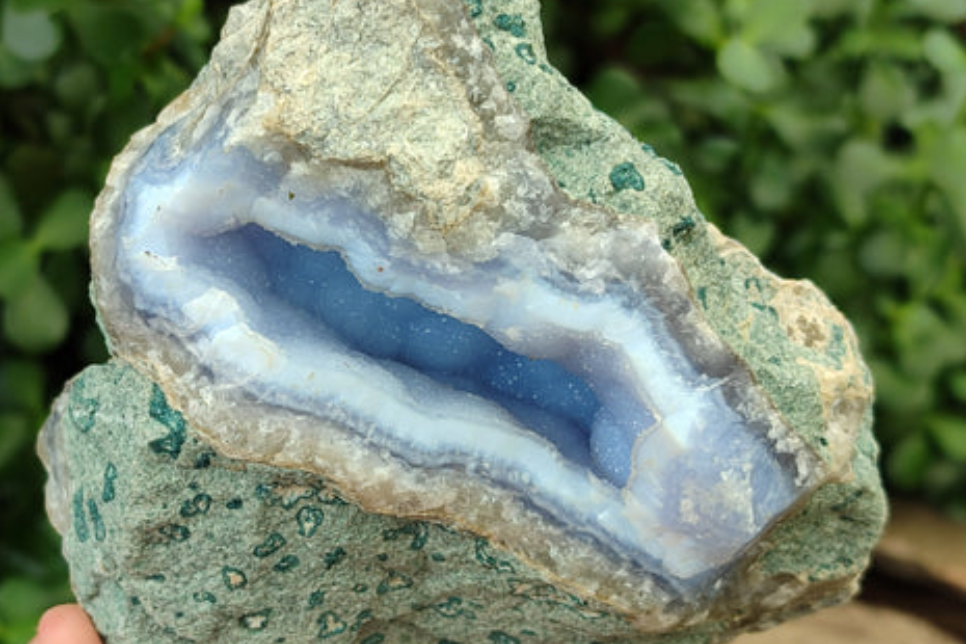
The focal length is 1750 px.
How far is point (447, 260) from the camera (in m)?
0.27
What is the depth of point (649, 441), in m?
0.28
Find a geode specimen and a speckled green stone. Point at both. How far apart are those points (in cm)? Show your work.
Geode specimen: pixel (428, 389), depth ≈ 28.0 cm
Speckled green stone: pixel (422, 595), depth ≈ 30.9 cm
Difference in the image plane ≈ 3.6 cm
Depth difference = 30.9 - 28.0 = 2.9 cm
Distance = sqrt(difference in the image plane^2 + depth difference^2) = sqrt(3.6^2 + 2.9^2) = 4.6 cm
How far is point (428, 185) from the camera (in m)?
0.27
